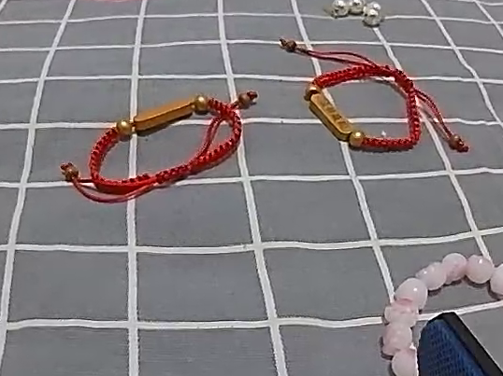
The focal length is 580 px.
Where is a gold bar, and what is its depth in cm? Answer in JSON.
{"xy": [165, 115], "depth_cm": 27.3}
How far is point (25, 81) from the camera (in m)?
0.302
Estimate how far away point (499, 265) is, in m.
0.206
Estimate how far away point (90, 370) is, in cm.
18.6
